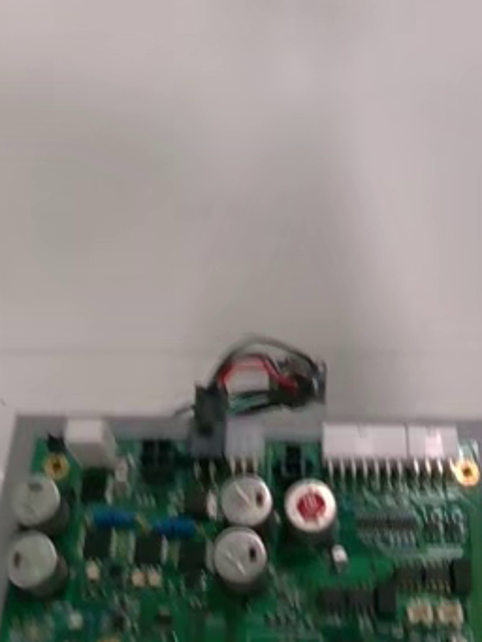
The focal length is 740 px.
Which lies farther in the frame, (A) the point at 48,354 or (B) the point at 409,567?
(A) the point at 48,354

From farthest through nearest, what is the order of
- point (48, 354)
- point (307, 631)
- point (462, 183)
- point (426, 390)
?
point (462, 183), point (48, 354), point (426, 390), point (307, 631)

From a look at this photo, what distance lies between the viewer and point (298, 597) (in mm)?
252

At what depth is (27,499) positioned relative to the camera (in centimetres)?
26.5

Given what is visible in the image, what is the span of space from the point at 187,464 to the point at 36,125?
0.445m

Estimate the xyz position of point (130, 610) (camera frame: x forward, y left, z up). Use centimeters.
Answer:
(25.4, 3.9, -10.3)

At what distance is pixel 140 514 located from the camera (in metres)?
0.272

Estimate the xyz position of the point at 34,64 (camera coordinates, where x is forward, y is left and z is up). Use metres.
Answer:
(0.687, 0.183, 0.226)

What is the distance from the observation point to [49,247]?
55.7 centimetres

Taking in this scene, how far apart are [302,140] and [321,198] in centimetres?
6.4

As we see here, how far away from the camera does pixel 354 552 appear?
258 mm

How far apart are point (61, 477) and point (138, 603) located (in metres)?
0.058

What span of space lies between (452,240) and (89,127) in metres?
0.310

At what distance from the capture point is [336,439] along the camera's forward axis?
0.896 ft

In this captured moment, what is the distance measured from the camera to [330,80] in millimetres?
642

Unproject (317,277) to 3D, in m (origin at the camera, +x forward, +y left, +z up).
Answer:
(0.520, -0.053, 0.029)

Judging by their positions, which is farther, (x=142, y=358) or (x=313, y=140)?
(x=313, y=140)

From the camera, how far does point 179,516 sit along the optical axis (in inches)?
10.62

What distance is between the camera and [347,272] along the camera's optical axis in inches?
20.53

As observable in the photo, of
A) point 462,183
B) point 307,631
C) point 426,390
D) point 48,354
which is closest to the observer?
point 307,631

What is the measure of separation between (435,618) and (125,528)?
0.115 meters

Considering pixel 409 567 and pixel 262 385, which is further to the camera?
pixel 262 385

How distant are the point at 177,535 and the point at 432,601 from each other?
0.305 feet
